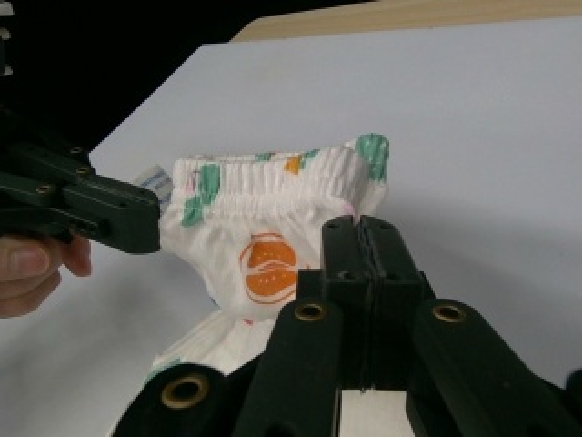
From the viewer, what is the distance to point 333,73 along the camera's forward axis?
0.356m

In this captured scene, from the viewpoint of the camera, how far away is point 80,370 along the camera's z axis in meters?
0.273

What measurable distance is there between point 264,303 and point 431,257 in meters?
0.094

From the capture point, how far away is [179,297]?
0.264 m

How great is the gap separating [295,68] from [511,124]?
245 millimetres

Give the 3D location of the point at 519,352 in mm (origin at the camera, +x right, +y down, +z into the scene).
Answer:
(87, 51, 144)

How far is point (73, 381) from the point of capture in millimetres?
270

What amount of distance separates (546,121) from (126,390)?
0.282m

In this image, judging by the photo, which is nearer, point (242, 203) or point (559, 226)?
point (242, 203)

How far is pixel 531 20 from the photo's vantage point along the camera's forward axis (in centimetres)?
26.0

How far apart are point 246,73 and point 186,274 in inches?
10.93

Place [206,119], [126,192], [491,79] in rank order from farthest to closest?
[206,119], [491,79], [126,192]

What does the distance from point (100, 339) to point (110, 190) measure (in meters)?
0.158

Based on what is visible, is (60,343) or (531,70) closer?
(531,70)

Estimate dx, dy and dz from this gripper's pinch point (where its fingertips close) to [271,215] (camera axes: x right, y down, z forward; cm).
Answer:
(-2.2, -0.7, 1.3)

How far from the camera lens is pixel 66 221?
0.171 m

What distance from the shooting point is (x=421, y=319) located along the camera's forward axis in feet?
0.217

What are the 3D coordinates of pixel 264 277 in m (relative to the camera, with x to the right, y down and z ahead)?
(-0.009, 0.020, 0.134)

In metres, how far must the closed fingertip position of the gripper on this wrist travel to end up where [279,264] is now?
0.028

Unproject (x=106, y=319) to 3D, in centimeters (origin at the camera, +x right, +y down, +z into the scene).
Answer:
(-13.3, 7.3, 29.3)

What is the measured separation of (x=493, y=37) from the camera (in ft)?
0.887

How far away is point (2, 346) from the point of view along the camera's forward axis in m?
0.350

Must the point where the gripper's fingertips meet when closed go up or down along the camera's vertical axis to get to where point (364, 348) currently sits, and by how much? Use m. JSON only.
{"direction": "down", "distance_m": 0.019}

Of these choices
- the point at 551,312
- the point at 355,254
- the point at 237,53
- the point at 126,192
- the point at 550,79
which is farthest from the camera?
the point at 237,53

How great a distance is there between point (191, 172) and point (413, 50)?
0.241m

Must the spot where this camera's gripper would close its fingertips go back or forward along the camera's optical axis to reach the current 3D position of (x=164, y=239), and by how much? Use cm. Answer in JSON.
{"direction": "forward", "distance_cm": 5.2}

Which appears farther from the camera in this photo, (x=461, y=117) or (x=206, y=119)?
(x=206, y=119)
